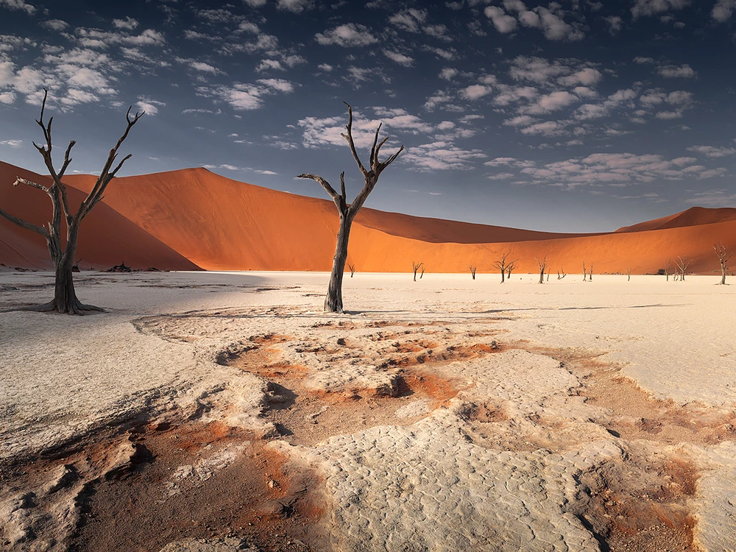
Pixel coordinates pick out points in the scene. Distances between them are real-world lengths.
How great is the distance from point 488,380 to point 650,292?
58.5ft

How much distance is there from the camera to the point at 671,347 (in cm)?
562

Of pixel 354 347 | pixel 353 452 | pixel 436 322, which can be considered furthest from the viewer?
pixel 436 322

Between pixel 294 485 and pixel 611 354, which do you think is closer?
pixel 294 485

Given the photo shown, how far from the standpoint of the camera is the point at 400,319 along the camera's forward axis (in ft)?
26.6

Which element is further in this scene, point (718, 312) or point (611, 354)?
point (718, 312)

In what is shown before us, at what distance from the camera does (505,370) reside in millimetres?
4356

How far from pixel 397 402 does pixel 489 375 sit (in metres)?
1.16

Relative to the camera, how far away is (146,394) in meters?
3.38

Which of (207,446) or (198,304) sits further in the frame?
(198,304)

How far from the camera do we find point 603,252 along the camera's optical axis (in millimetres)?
65052

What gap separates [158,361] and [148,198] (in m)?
72.7

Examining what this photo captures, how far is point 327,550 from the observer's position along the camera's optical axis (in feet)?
5.63

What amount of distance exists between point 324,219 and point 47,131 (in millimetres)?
69568

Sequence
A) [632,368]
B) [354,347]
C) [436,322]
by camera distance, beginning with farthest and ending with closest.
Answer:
[436,322] > [354,347] > [632,368]

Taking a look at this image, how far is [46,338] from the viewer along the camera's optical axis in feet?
18.0

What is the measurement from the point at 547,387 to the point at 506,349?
1609 millimetres

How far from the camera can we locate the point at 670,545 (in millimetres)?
1812

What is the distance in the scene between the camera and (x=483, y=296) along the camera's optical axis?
15.2 m

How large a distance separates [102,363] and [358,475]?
11.0 ft

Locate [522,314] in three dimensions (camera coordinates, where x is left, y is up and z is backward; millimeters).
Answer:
(-3334, -834, -9240)

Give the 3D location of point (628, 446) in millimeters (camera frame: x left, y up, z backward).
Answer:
(-1602, -1047, -2649)

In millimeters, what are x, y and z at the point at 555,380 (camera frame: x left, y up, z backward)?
(-1773, -988, -4071)
